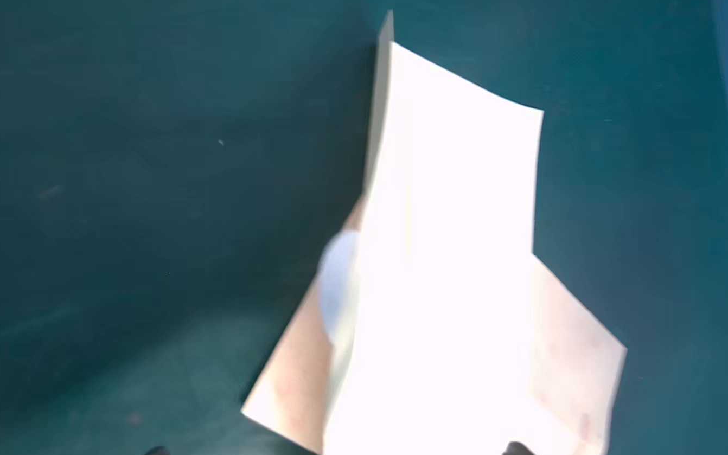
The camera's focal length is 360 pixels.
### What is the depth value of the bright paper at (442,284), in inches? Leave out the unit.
7.1

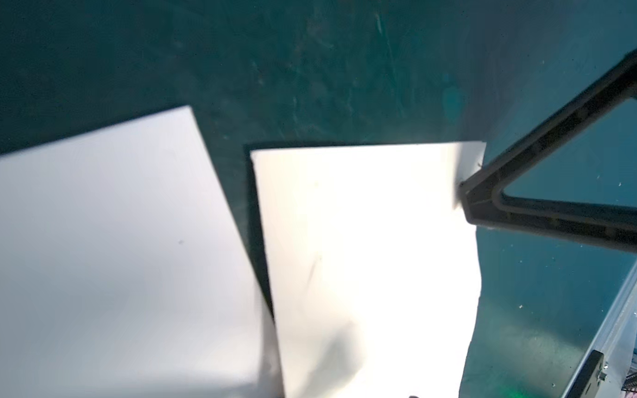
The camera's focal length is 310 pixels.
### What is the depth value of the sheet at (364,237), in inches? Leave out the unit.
4.0

